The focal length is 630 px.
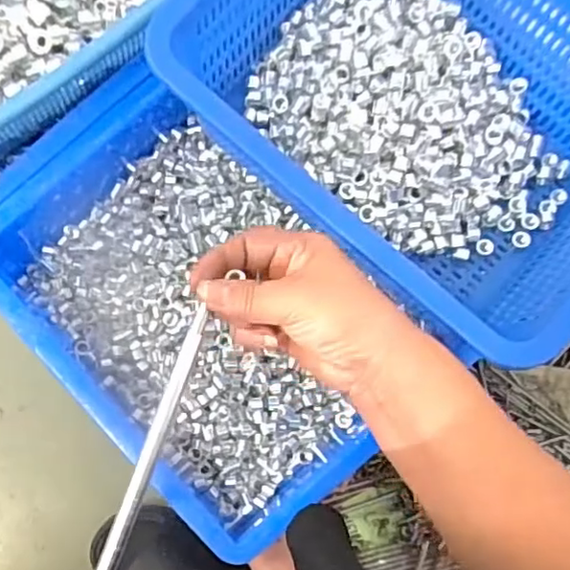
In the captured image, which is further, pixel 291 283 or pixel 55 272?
pixel 55 272

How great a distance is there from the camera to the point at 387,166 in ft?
1.558

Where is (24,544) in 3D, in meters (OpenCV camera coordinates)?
(-0.305, 0.303, 0.659)

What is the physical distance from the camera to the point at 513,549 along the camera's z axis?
0.323m

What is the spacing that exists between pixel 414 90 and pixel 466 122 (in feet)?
0.149

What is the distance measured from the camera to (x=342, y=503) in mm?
600

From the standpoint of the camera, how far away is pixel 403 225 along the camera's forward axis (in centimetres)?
48.0

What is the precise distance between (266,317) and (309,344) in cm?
2.8

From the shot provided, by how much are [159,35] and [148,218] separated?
15.7 cm

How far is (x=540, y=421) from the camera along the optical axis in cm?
63.0

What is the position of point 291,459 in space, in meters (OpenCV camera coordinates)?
(0.004, 0.133, 0.462)

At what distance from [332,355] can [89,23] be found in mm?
332

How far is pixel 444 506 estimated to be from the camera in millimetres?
347

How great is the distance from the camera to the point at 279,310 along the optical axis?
13.98 inches

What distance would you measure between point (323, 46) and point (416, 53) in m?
0.064

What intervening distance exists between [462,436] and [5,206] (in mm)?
344

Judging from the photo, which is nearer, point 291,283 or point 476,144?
point 291,283

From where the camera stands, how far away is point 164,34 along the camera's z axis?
40.3 centimetres

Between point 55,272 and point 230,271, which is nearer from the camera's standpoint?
point 230,271

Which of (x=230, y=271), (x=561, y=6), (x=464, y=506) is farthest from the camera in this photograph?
(x=561, y=6)

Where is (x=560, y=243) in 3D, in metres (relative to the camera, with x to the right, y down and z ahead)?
(0.186, -0.022, 0.474)

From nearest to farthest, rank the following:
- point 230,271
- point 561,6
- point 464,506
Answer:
point 464,506 → point 230,271 → point 561,6

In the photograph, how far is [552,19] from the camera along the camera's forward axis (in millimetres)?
481
